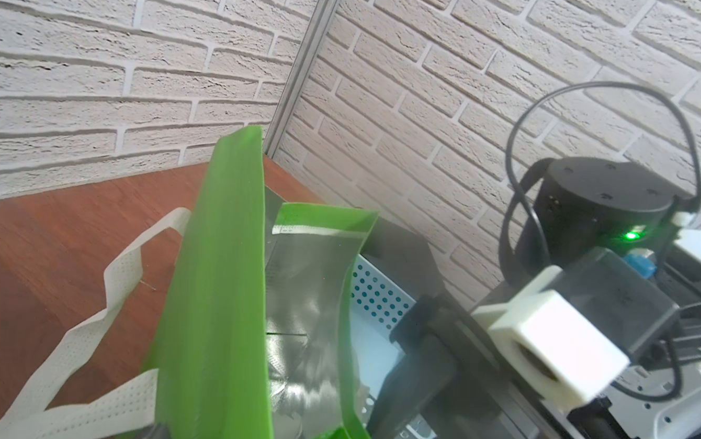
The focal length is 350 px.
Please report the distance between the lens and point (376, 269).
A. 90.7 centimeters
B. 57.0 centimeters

B.

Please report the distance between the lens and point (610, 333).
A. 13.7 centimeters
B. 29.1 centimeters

A.

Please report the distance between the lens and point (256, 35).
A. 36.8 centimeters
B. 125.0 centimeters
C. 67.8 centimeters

C.

